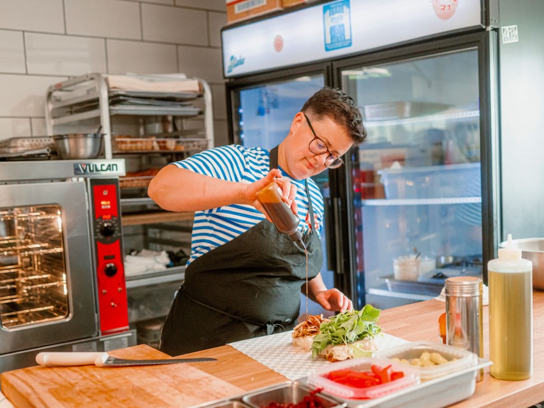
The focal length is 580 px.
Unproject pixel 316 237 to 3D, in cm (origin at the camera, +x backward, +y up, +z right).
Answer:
(-221, -13, 17)

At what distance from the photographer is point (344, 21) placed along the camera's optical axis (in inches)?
116

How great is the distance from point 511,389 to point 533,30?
1.89 m

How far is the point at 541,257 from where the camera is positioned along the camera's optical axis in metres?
2.15

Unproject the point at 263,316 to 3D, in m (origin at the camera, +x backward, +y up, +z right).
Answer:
(-2.03, -0.39, -0.03)

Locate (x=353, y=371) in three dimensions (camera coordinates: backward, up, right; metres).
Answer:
(-1.25, -0.36, 0.18)

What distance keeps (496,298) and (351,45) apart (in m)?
1.94

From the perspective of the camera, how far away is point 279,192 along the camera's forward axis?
5.00 ft

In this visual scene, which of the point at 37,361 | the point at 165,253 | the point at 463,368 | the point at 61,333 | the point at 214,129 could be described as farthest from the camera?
the point at 214,129

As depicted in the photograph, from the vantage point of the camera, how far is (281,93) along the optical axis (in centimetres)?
369

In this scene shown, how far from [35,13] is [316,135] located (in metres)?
2.39

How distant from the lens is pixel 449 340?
1.37 metres

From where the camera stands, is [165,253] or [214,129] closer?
[165,253]

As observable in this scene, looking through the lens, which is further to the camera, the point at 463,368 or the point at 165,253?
the point at 165,253

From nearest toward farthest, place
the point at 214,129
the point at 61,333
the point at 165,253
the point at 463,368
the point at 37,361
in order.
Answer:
1. the point at 463,368
2. the point at 37,361
3. the point at 61,333
4. the point at 165,253
5. the point at 214,129

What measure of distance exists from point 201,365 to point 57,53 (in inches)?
109

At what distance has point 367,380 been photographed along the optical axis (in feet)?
3.84

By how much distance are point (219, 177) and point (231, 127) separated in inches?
72.3

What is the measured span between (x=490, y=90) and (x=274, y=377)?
1.63 m

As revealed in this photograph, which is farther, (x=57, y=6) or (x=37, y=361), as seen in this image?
(x=57, y=6)

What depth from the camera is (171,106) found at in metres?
3.44

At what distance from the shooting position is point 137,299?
343 centimetres

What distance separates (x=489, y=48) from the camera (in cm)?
239
